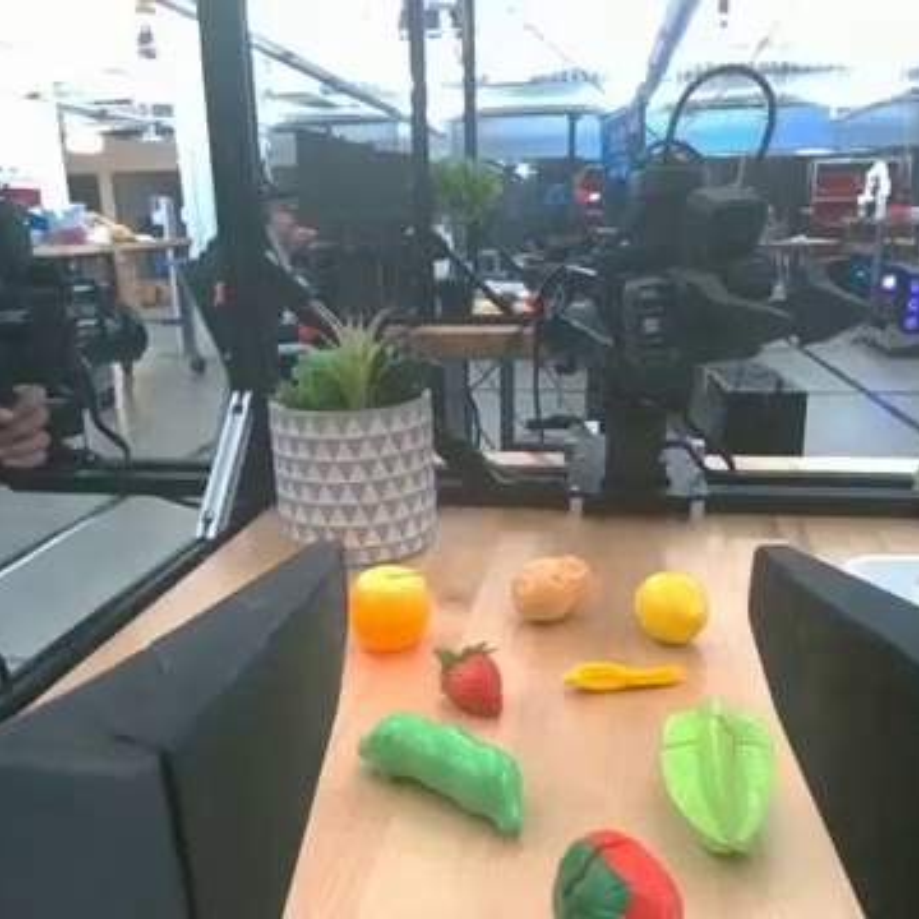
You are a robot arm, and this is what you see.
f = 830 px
Side to side, the width of the round fruit seen at (672, 601) is about 4 centimeters.
The round fruit seen at (672, 601) lies at roughly 51 centimeters from the camera.
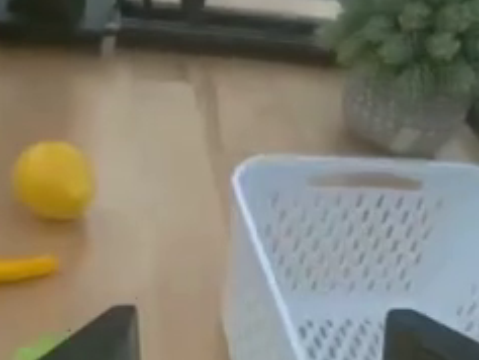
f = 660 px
Side to side, the width of the lemon seen at (53, 183) is about 4 centimeters.
The lemon seen at (53, 183) lies at roughly 36 centimeters from the camera.
